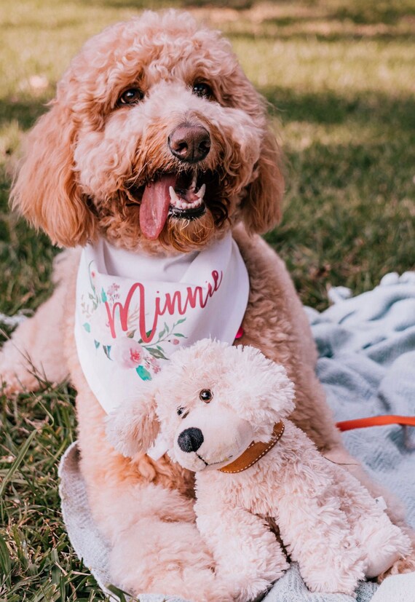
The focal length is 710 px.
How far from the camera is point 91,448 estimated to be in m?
2.16

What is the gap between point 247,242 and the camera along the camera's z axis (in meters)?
2.59

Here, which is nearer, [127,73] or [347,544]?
[347,544]

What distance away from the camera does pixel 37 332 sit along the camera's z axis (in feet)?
9.71

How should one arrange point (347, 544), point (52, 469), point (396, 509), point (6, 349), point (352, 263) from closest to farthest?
point (347, 544) < point (396, 509) < point (52, 469) < point (6, 349) < point (352, 263)

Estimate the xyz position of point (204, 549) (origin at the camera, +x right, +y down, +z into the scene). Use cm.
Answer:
(-1, 64, 182)

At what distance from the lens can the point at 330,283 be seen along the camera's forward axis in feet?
11.9

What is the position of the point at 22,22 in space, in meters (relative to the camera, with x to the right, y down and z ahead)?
(-2.65, -3.99, 10.18)

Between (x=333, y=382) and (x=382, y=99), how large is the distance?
472 cm

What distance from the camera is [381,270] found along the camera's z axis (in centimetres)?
371

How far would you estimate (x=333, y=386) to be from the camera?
9.61ft

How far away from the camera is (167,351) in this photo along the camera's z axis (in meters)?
2.20

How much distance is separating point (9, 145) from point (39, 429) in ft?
9.32

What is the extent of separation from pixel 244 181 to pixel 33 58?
6438mm

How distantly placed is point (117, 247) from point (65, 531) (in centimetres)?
89

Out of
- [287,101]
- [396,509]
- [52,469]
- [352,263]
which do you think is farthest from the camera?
[287,101]

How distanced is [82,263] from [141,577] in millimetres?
1090

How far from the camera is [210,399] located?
5.46 feet

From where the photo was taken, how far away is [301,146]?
17.6 ft

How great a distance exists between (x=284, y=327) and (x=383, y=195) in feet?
8.57

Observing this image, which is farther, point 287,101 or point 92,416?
point 287,101

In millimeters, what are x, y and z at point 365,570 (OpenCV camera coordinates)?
(381, 651, 1715)

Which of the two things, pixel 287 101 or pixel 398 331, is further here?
pixel 287 101
